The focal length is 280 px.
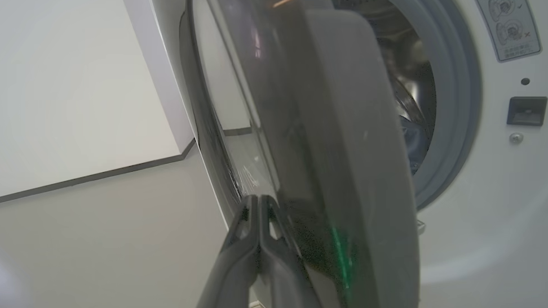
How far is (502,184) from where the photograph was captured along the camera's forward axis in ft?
0.835

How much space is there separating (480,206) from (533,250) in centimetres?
5.3

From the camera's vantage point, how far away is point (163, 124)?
1749 mm

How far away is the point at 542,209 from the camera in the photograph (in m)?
0.232

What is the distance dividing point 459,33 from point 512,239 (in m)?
0.185

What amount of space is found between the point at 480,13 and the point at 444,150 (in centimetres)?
11.4

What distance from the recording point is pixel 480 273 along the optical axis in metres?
0.281

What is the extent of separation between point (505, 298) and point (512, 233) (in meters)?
0.074

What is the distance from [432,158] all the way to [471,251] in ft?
0.356

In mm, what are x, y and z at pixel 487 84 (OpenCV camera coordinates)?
(169, -55, 237)

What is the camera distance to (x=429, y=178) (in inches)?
11.68

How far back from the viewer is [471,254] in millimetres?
291

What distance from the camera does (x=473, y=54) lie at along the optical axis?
23.5 cm

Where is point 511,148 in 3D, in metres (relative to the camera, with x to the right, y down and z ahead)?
(0.195, -0.004, 0.241)

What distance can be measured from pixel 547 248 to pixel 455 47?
0.183m

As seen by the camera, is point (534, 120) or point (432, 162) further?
point (432, 162)

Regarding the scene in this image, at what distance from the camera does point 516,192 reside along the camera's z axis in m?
0.249

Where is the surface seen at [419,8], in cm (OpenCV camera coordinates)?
(11.7, -11.8, 24.3)

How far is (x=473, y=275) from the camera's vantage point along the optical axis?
28.6cm

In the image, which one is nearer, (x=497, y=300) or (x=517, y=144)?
(x=517, y=144)
